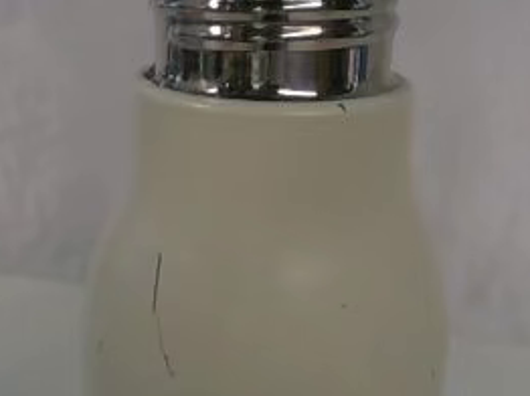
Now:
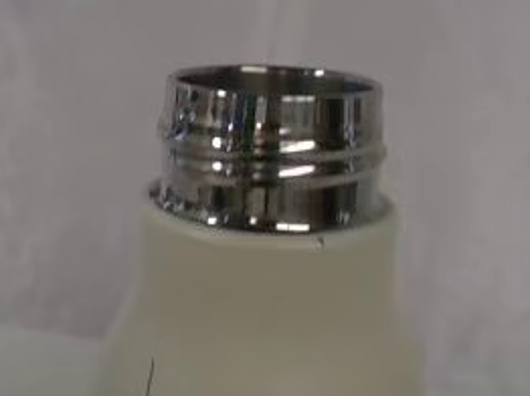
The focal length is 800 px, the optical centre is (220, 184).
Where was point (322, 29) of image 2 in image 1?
out of view
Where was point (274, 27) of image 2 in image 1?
out of view
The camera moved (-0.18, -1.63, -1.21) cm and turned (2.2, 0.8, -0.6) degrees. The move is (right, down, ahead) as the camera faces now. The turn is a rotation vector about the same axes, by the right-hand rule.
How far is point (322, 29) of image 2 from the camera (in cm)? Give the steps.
In image 1: out of view, so can't triangulate
Depth by eye ~ 50.0 cm
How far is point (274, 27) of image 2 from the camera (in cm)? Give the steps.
In image 1: out of view, so can't triangulate
Depth by eye ~ 50.7 cm
